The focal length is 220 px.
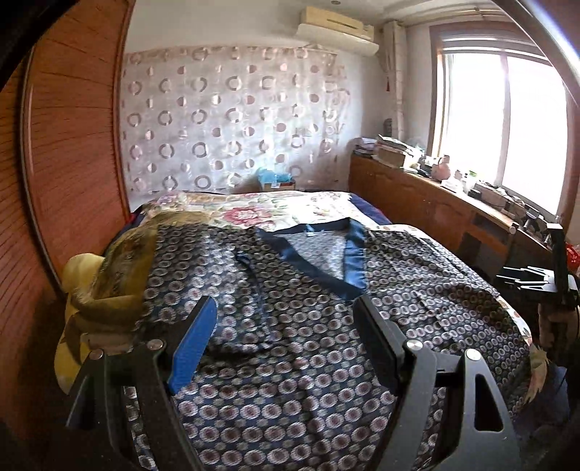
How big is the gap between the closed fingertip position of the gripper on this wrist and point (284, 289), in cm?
18.4

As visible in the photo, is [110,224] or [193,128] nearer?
[110,224]

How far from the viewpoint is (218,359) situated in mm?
202

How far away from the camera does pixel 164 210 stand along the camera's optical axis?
1.08 m

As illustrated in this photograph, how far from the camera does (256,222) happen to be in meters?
1.09

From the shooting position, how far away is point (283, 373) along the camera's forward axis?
0.647ft

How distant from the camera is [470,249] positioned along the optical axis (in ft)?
3.42

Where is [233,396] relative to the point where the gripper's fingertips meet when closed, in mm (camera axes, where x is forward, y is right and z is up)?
(39, -48, -110)

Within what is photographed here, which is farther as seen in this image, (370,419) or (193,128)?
(193,128)

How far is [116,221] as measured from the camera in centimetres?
86.6

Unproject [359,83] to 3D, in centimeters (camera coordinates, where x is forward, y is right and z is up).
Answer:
(174.0, 74.8, 161.2)

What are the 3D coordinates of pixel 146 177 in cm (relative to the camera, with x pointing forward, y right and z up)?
(168.1, -126.2, 59.4)

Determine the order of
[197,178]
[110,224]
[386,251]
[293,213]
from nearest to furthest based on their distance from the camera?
[386,251], [110,224], [293,213], [197,178]

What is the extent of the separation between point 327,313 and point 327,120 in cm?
209.1

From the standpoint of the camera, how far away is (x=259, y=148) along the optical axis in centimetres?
188.3

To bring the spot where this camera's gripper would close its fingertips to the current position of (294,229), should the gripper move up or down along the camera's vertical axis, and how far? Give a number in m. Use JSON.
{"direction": "up", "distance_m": 0.064}

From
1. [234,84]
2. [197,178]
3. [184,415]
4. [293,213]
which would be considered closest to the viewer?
[184,415]

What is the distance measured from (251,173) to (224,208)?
89.4 centimetres

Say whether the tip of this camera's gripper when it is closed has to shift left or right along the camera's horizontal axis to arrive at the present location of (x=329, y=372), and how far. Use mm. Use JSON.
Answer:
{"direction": "right", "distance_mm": 46}

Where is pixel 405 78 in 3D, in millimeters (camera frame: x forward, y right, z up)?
(1516, 1196, 1645)

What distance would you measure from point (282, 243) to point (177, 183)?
1.80m

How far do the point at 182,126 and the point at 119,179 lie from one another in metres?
0.98

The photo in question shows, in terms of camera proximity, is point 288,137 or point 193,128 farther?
point 288,137

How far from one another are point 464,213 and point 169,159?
7.549 ft

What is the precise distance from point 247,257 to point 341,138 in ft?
6.81

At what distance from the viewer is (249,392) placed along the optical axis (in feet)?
0.57

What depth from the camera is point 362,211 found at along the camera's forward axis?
51.43 inches
